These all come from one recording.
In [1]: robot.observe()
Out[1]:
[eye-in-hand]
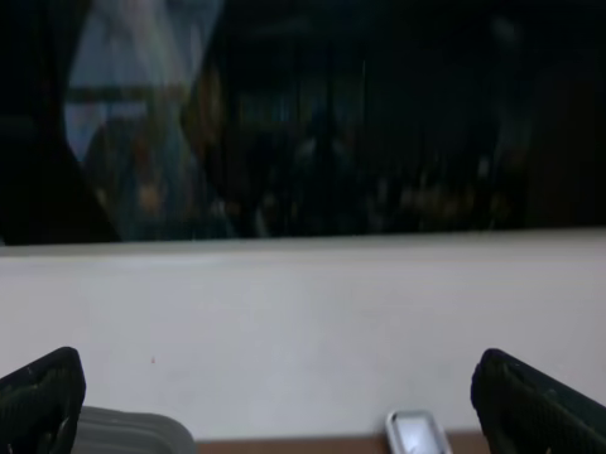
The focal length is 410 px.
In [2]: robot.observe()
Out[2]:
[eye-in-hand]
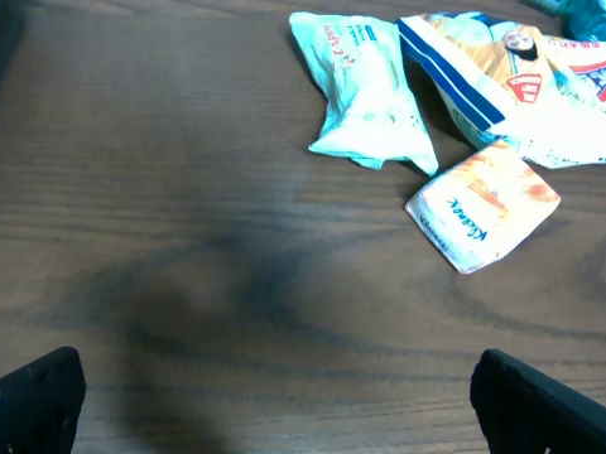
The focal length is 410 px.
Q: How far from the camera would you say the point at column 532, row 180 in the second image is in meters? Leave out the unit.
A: 0.254
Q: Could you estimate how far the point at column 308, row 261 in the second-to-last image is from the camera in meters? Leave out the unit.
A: 0.703
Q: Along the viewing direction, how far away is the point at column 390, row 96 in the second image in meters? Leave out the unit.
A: 0.259
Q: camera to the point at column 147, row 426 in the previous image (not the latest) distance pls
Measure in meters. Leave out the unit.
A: 0.408
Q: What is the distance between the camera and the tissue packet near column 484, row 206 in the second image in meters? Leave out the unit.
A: 0.243
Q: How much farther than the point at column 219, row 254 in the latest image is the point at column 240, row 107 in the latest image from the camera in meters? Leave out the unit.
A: 0.043
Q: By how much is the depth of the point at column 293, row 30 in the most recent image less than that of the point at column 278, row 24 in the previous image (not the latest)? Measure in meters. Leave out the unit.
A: 0.368
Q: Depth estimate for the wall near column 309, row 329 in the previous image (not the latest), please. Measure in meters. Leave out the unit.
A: 0.729
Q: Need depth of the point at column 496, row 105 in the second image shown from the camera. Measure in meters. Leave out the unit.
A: 0.259
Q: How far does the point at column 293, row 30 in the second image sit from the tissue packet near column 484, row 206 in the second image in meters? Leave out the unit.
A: 0.171
